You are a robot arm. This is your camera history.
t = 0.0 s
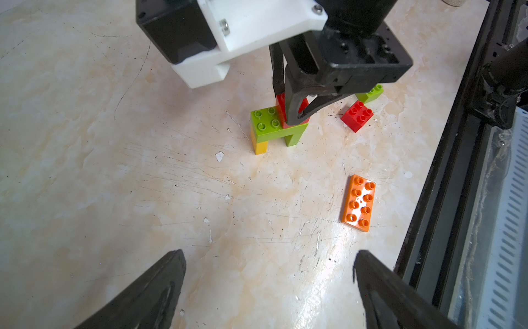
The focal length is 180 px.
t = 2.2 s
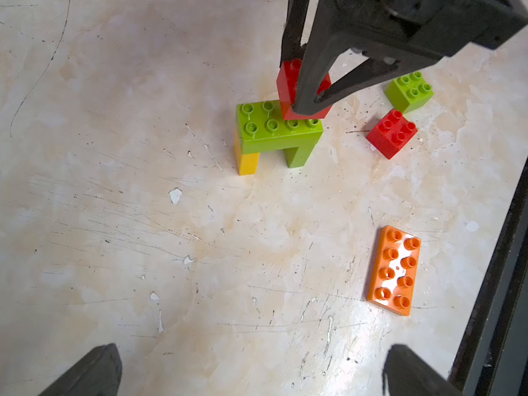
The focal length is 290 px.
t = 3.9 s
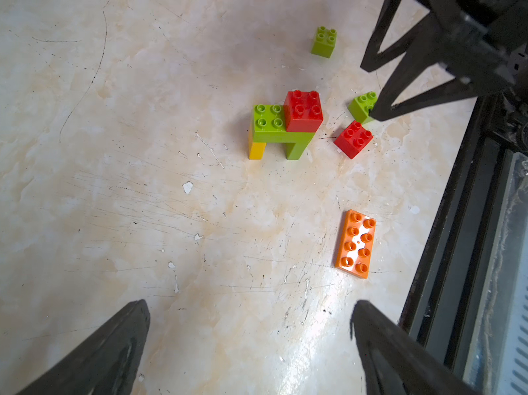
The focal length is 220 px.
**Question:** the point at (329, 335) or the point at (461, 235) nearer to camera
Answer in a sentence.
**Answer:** Looking at the point at (329, 335) and the point at (461, 235), the camera sits closer to the point at (329, 335).

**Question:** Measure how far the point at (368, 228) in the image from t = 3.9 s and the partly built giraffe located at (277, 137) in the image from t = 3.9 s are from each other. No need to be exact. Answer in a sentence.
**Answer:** Measured point to point, the point at (368, 228) in the image from t = 3.9 s and the partly built giraffe located at (277, 137) in the image from t = 3.9 s are 14 centimetres apart.

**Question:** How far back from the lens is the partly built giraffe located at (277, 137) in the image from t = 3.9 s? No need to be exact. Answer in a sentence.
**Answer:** The distance between the lens and the partly built giraffe located at (277, 137) in the image from t = 3.9 s is 23 centimetres.

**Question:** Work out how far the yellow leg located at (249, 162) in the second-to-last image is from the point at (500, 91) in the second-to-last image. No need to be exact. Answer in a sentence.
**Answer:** The point at (500, 91) in the second-to-last image lies at a distance from the yellow leg located at (249, 162) in the second-to-last image of about 31 centimetres.

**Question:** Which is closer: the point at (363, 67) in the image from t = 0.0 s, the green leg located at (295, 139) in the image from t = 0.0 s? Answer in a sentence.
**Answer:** Between the point at (363, 67) in the image from t = 0.0 s and the green leg located at (295, 139) in the image from t = 0.0 s, the lens is nearest to the point at (363, 67) in the image from t = 0.0 s.

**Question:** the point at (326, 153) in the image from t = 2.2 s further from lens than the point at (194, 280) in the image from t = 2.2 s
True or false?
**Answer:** True.

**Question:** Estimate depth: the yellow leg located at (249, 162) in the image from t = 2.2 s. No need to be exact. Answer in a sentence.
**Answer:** The yellow leg located at (249, 162) in the image from t = 2.2 s appears at a camera distance of 25 centimetres.

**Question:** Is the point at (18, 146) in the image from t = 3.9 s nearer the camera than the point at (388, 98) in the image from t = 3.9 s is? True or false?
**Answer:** False.

